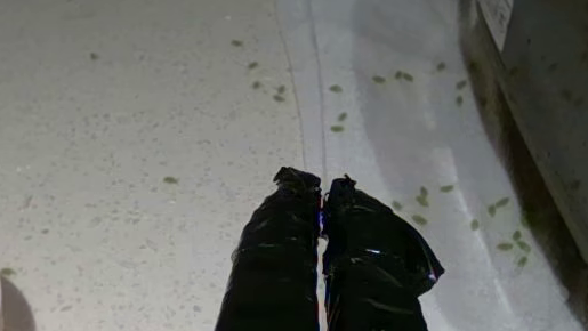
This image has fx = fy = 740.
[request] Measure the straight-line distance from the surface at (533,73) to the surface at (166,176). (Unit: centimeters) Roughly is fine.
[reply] about 19 cm
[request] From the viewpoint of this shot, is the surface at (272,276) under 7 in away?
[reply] yes
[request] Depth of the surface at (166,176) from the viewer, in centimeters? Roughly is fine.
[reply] about 39 cm
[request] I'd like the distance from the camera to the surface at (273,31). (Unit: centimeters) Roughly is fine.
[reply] about 49 cm
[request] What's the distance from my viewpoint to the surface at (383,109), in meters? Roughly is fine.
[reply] about 0.44 m
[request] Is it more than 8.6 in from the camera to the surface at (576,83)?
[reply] yes
